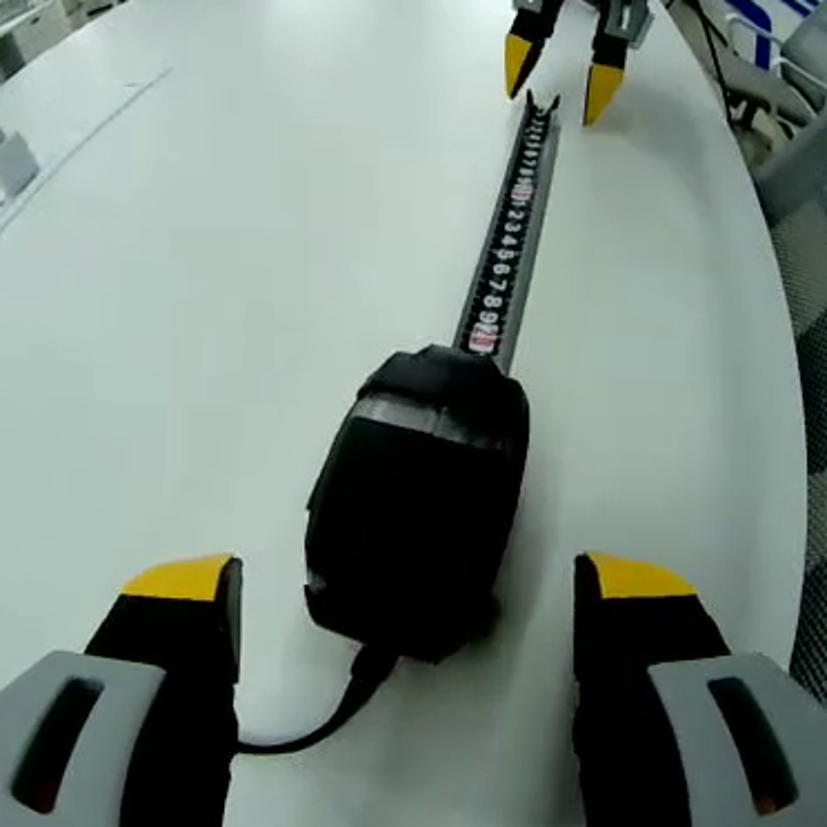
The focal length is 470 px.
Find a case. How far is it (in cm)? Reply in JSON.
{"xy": [416, 496], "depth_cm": 8.9}
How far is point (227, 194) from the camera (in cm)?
27.5
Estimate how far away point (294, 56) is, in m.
0.398
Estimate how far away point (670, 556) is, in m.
0.159
